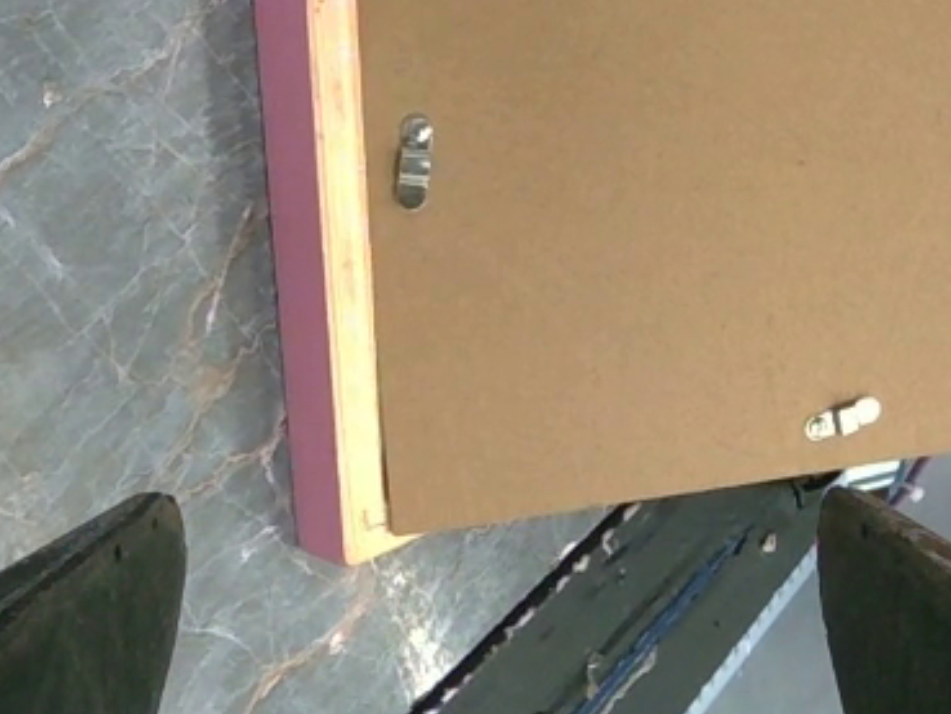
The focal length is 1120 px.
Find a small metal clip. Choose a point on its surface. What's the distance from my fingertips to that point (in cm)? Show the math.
Where the fingertips would meet: at (495, 509), depth ≈ 14.9 cm
Small metal clip: at (413, 184), depth ≈ 28.1 cm
Ahead = object depth - fingertip depth = 28.1 - 14.9 = 13.2 cm
Right of the fingertips ≈ -2.2 cm
Down from the fingertips ≈ -6.5 cm
Straight-line distance = sqrt(ahead^2 + right^2 + down^2) = sqrt(13.2^2 + (-2.2)^2 + (-6.5)^2) = 14.9 cm
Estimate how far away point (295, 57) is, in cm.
26.3
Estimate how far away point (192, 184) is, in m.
0.26
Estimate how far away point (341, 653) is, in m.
0.33
